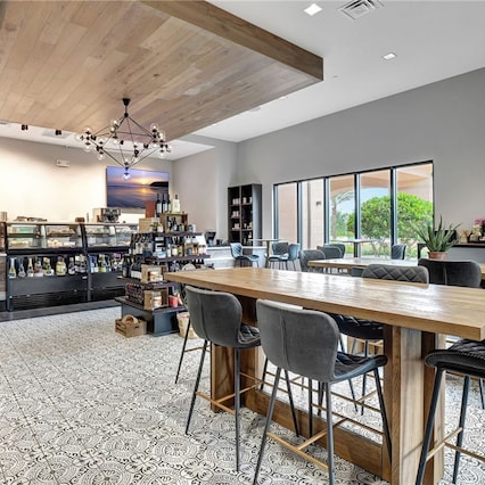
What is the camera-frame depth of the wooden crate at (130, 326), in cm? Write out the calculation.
Edges: (114, 326), (146, 326)
Physical span across the line of sight: about 38.6 cm
Apparent span = 146 - 114 = 32 px
Focal length: about 370 px
Distance = focal length * physical span / apparent span = 370 * 38.6 / 32 = 446.3 cm
